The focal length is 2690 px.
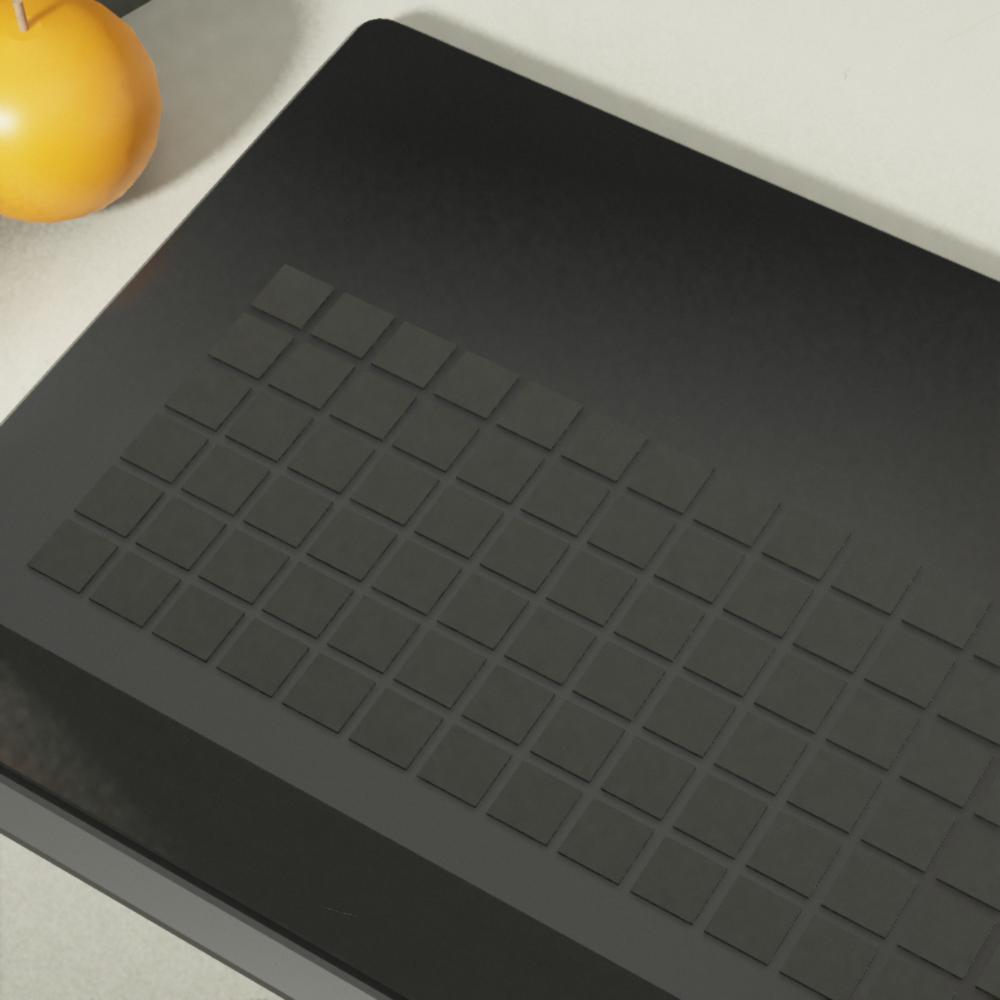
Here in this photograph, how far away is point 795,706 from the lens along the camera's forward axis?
626 mm

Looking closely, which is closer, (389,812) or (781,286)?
(389,812)

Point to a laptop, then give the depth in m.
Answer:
(517, 568), 0.651 m

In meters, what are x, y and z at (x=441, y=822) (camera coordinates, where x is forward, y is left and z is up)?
(0.613, 0.013, -0.074)

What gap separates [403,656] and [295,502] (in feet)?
0.172

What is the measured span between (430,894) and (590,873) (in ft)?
0.238

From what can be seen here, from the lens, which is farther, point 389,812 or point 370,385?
point 370,385

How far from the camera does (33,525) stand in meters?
0.664

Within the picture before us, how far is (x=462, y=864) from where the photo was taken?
607 mm

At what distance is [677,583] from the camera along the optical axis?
64.7 cm

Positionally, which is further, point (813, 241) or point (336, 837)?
point (813, 241)

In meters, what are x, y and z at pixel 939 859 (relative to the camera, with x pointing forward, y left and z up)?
(0.603, -0.099, -0.081)

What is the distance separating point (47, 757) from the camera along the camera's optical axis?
45.9cm

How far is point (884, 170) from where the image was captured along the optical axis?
0.738 m

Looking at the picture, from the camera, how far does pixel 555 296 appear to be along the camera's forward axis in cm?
70.1

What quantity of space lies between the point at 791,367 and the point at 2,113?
0.700ft

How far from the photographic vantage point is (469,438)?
0.674m

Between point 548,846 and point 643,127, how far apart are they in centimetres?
22.3
